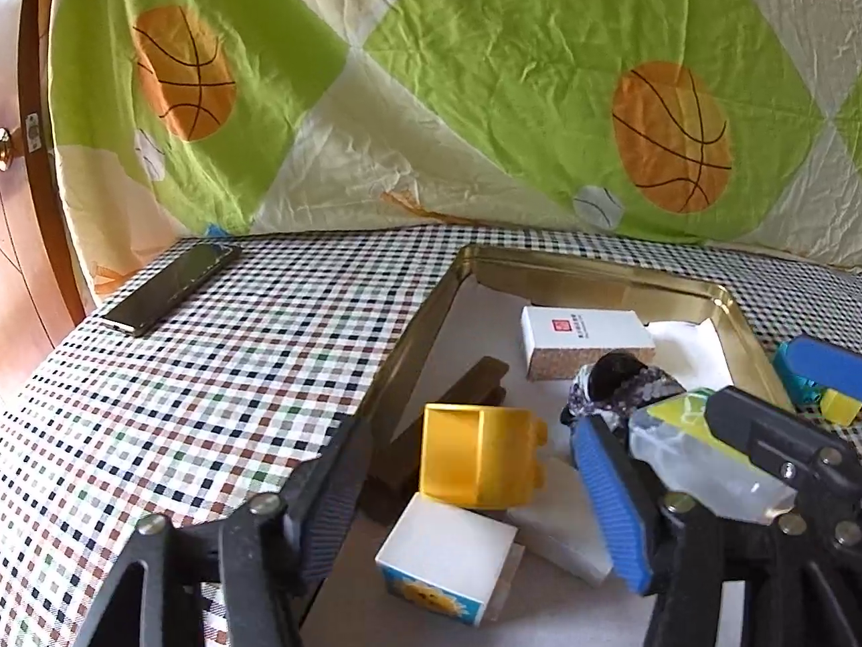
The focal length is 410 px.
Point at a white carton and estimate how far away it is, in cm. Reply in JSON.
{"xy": [584, 339], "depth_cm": 23.1}
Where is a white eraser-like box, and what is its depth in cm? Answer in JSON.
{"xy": [447, 564], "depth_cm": 11.2}
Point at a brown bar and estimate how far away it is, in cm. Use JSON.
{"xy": [477, 383], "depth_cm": 20.0}
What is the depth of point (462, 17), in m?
0.291
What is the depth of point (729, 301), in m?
0.239
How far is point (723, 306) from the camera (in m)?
0.247
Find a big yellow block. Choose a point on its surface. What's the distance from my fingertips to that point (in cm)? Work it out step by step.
Where the fingertips would meet: pixel (470, 424), depth ≈ 13.1 cm
Big yellow block: pixel (480, 457), depth ≈ 12.5 cm
Ahead = object depth − fingertip depth = 12.5 − 13.1 = -0.6 cm
Right of the fingertips ≈ 0.3 cm
Down from the fingertips ≈ 1.0 cm
Straight-line distance = √(ahead² + right² + down²) = √((-0.6)² + 0.3² + 1.0²) = 1.2 cm
